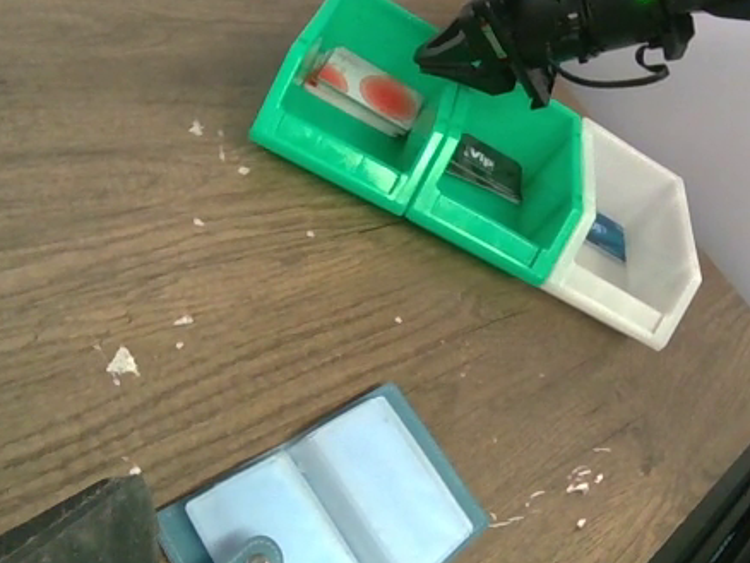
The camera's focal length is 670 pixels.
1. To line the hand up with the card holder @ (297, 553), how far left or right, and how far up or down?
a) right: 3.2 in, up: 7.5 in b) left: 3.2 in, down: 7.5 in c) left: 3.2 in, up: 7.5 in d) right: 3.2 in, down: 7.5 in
b)
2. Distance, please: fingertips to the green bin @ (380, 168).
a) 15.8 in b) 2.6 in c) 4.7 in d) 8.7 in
a)
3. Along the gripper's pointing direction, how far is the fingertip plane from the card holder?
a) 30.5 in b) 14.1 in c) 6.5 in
c)
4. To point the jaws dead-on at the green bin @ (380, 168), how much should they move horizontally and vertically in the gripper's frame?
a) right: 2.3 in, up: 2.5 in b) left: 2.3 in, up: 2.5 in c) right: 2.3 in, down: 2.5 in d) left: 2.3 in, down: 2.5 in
d)
